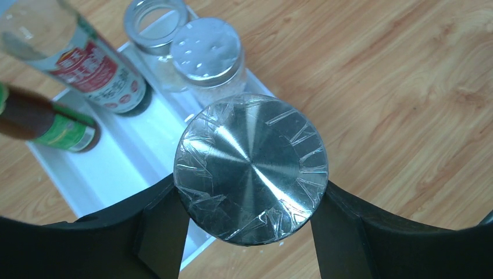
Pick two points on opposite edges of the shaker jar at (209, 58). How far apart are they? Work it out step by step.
True size ≈ 5.4 cm
Endpoints: (177, 70), (242, 47)
Size in pixels = √((242 − 177)² + (70 − 47)²) = 69 px
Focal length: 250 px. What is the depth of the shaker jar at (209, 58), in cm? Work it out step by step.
Depth = focal length × true size / size in pixels = 250 × 5.4 / 69 = 19.6 cm
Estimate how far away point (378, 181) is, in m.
0.319
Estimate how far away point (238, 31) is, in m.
0.372
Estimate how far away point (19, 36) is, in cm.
18.2
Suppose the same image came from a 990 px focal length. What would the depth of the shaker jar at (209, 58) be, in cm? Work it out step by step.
Depth = focal length × true size / size in pixels = 990 × 5.4 / 69 = 77.5 cm
